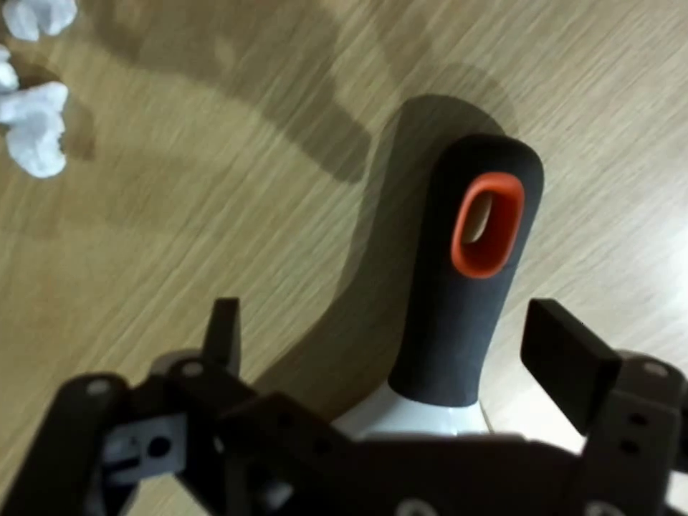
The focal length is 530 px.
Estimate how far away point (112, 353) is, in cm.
25.8
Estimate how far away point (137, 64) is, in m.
0.194
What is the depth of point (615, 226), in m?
0.204
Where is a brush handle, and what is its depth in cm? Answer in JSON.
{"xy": [489, 165], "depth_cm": 17.1}
